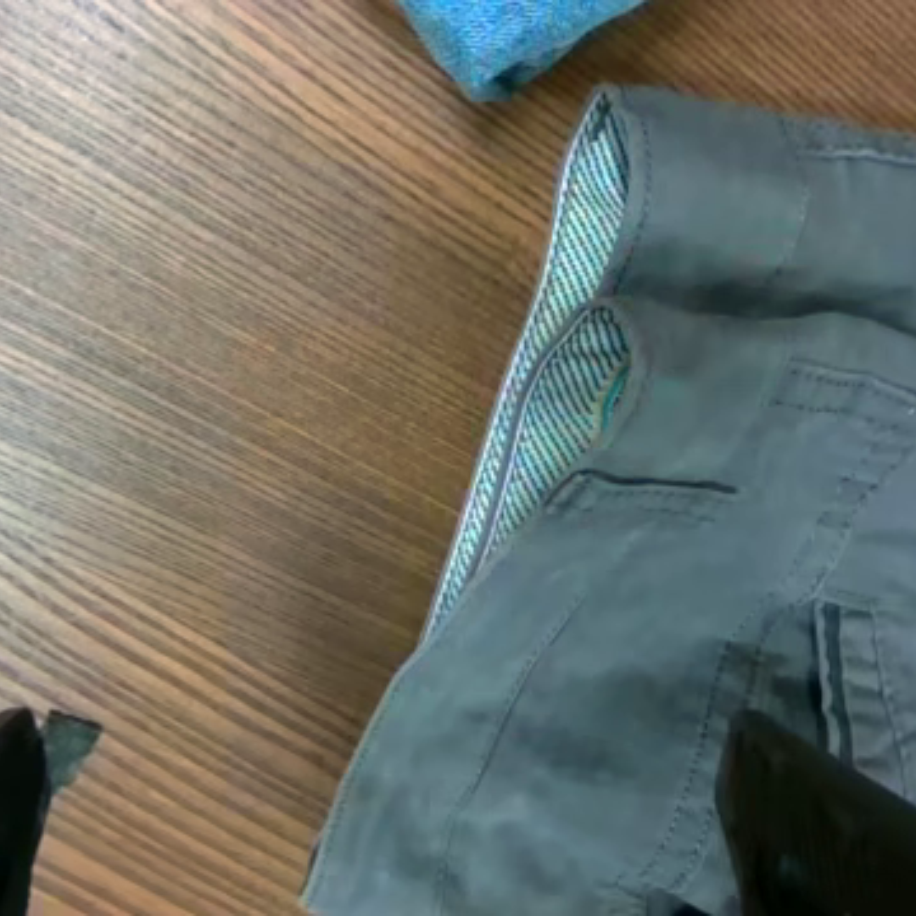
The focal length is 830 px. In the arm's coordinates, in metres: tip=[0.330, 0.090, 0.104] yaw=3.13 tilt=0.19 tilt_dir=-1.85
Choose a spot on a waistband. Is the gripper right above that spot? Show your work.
Waistband: pixel (555, 382)
Going straight down, the gripper lands at: (365, 468)
Error right in the image ≈ 0.046 m
Error up in the image ≈ 0.024 m
Image right, in the arm's axes = (cos(yaw), sin(yaw)) = (cos(3.13), sin(3.13)) = (-1.000, 0.012)
Image up, in the arm's axes = (-sin(yaw), cos(yaw)) = (-0.012, -1.000)
Move = error right * image right + error up * image up = 0.046 * (-1.000, 0.012) + 0.024 * (-0.012, -1.000) = (-0.046, -0.023) m
New position = tip + move = (0.330, 0.090) + (-0.046, -0.023) = (0.284, 0.067) m
Distance to move = sqrt((-0.046)^2 + (-0.023)^2) = 0.051 m
Lined up (within 0.02 m)? 0.051 >= 0.02, so no
